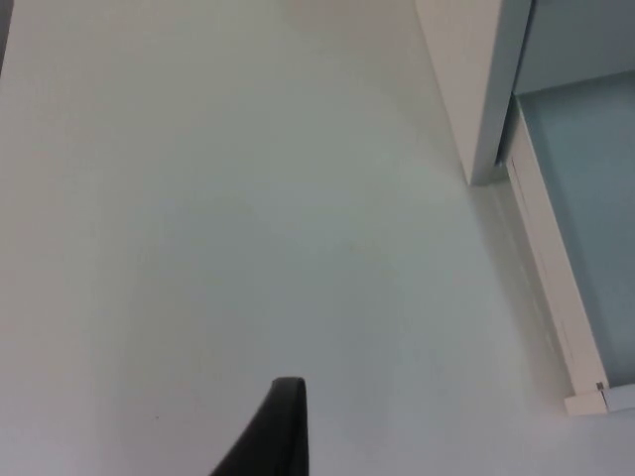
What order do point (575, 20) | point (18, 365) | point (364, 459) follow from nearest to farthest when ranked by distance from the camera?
point (575, 20) → point (364, 459) → point (18, 365)

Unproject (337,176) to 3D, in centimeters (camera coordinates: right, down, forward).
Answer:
(1.3, -5.6, 47.0)

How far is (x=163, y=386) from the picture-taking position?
0.419 m

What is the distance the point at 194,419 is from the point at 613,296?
0.287m

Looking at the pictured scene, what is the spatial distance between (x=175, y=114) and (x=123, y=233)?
11.4 centimetres

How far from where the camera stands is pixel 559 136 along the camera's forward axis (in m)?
0.402

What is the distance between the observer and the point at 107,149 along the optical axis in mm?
512

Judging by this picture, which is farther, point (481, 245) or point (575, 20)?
point (481, 245)

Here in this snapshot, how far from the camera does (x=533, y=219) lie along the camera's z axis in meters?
0.431

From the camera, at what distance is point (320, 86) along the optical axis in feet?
1.665

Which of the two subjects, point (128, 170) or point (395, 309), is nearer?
point (395, 309)

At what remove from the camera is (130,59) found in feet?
1.806

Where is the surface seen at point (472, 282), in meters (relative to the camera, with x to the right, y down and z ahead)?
(0.104, 0.023, 0.419)

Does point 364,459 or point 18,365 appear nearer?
point 364,459

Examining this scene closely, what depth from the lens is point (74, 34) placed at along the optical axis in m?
0.573

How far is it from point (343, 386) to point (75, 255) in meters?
0.233

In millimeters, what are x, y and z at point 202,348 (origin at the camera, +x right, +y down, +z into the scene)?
(-83, 70, 427)

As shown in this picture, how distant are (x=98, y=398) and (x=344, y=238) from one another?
205 millimetres

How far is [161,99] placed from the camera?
52.6 centimetres

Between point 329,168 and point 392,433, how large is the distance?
0.204 m

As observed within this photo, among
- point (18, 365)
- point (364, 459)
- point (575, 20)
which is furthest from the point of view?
point (18, 365)

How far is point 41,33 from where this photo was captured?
0.580 metres

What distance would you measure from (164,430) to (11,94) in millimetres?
345
